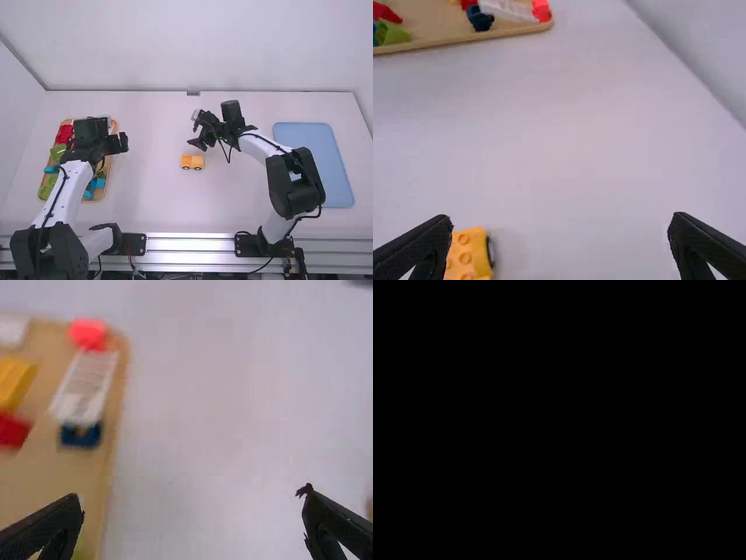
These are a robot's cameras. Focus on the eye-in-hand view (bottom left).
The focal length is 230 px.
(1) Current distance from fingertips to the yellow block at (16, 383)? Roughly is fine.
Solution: 0.24 m
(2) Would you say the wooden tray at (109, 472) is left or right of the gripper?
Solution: left
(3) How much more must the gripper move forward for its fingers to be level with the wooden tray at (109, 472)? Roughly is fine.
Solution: 0.12 m
